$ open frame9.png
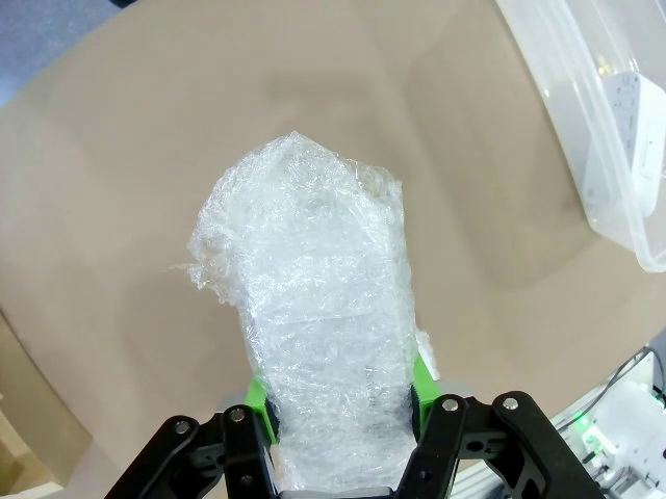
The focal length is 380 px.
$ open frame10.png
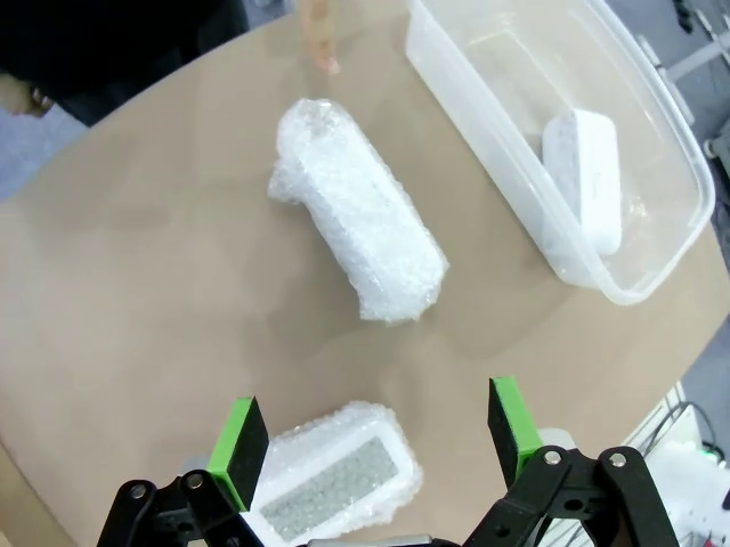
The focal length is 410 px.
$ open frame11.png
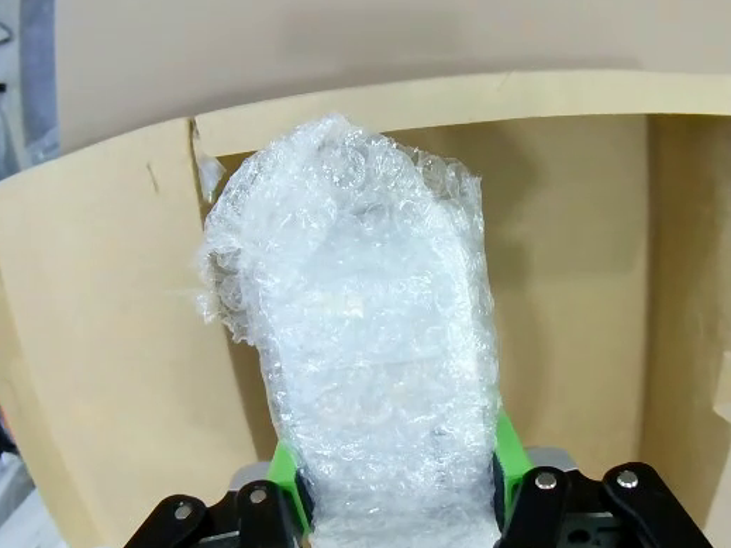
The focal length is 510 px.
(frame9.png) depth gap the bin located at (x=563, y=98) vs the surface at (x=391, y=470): 13.6 cm
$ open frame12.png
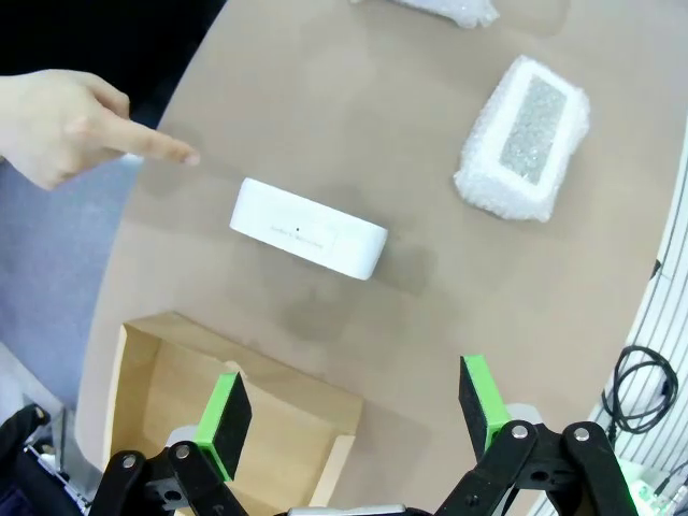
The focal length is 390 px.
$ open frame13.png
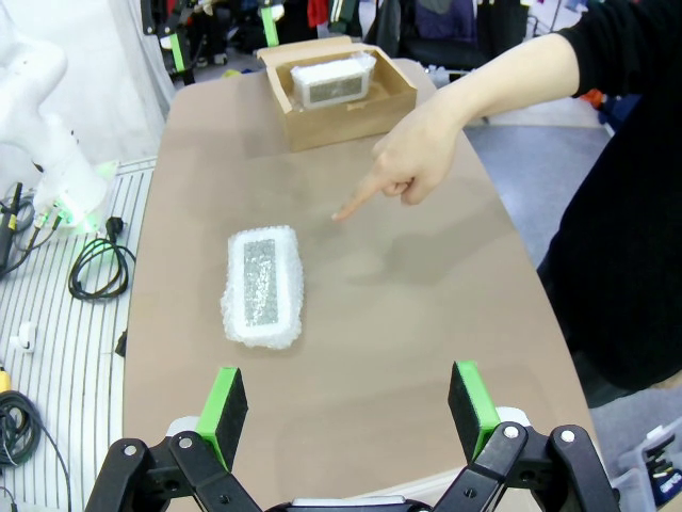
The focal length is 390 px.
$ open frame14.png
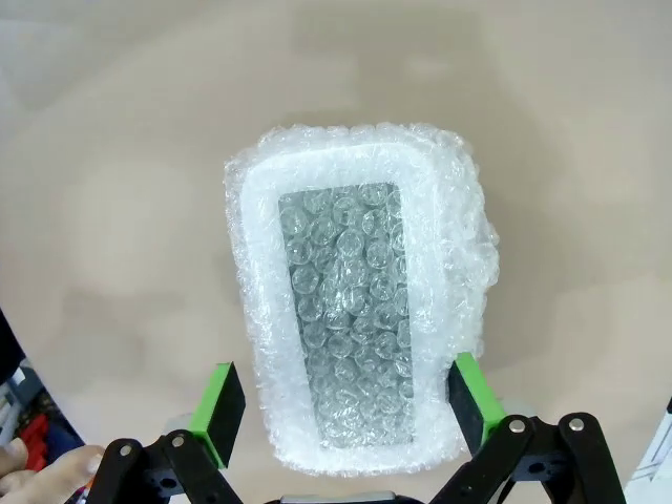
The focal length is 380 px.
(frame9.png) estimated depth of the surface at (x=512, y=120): 30.3 cm
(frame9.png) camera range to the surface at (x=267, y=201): 10.1 cm
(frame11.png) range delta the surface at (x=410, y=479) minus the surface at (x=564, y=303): -11.9 cm
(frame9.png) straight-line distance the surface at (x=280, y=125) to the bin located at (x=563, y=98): 24.1 cm
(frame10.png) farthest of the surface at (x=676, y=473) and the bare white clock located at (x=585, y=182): the surface at (x=676, y=473)
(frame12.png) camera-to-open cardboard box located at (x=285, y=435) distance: 40.1 cm
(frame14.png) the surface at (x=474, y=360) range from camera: 12.9 cm
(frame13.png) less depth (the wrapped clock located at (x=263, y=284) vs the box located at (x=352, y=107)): the wrapped clock
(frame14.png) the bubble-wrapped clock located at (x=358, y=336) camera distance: 13.6 cm
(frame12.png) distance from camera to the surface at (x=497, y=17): 36.3 cm
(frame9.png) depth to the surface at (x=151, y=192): 28.5 cm
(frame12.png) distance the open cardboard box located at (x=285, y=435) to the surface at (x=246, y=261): 19.6 cm
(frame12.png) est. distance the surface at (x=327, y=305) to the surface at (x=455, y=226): 15.1 cm
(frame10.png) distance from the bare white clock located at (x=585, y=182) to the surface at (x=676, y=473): 54.1 cm
